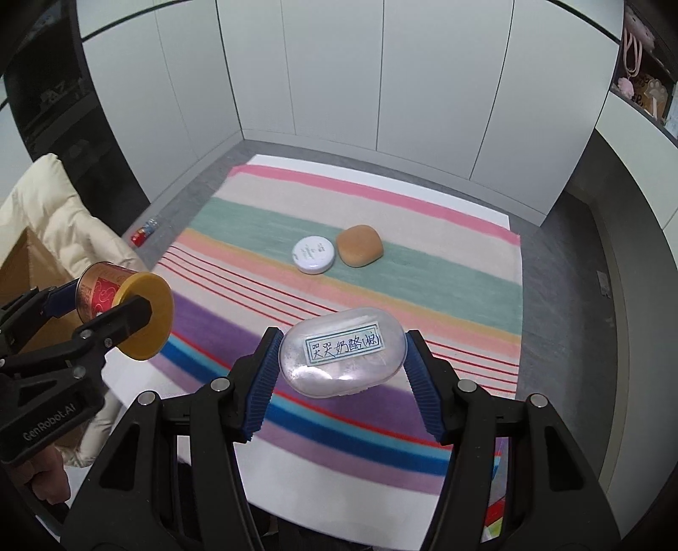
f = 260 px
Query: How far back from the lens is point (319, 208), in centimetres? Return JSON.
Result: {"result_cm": 42.1}
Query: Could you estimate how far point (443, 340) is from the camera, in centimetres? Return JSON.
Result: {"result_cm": 29.3}
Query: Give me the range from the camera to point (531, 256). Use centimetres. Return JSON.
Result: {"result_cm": 92.9}
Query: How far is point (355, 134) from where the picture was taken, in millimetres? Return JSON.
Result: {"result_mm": 1167}
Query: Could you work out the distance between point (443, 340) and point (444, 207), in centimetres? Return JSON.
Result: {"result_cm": 23.9}
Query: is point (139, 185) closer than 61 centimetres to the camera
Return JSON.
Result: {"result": false}
